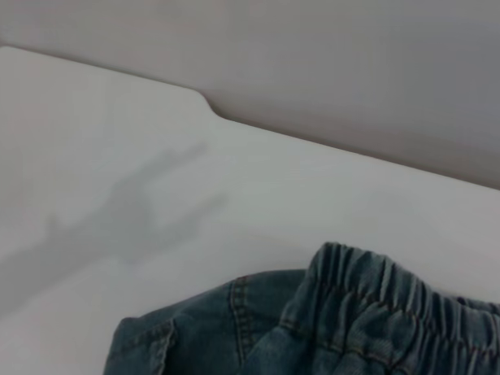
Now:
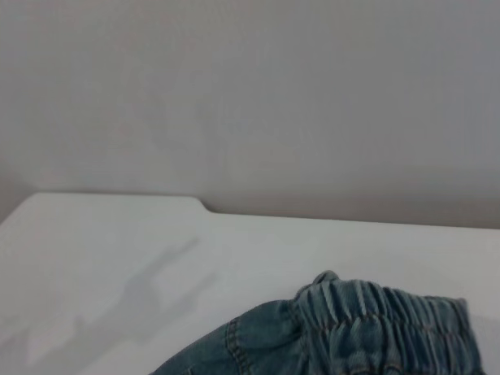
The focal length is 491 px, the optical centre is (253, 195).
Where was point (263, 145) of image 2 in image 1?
[307, 49]
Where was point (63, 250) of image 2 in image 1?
[34, 127]
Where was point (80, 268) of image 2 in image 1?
[53, 155]
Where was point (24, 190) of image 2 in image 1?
out of view
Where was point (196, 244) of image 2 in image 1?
[198, 155]
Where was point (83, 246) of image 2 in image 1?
[58, 128]
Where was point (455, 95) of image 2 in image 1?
out of view
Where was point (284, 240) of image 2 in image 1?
[310, 173]
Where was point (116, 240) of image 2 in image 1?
[99, 128]
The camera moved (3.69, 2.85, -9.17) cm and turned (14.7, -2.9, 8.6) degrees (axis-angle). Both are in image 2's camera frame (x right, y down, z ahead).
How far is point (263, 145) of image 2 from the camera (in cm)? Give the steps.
Same point in image 1: (307, 49)
Lens distortion: small
Without the rotation = (307, 49) rotated by (-14.7, 2.9, -8.6) degrees = (317, 170)
Parallax in x = 317 − 263 = 54 px
Pixels from centre = 317 − 253 = 64 px
Depth = (focal length × move right − pixels from centre × move ahead) ÷ parallax = (491 × 3.69 − 64 × (-9.17)) ÷ 54 = (1811.79 − (-586.88)) ÷ 54 = 2398.67 ÷ 54 = 44.4 cm
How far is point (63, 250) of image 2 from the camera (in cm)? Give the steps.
Same point in image 1: (34, 127)
Lens distortion: small
Without the rotation = (34, 127) rotated by (-14.7, 2.9, -8.6) degrees = (64, 285)
Parallax in y = 285 − 250 = 35 px
Pixels from centre = 285 − 195 = 90 px
Depth = (focal length × move down − pixels from centre × move ahead) ÷ parallax = (491 × 2.85 − 90 × (-9.17)) ÷ 35 = (1399.35 − (-825.3)) ÷ 35 = 2224.65 ÷ 35 = 63.6 cm
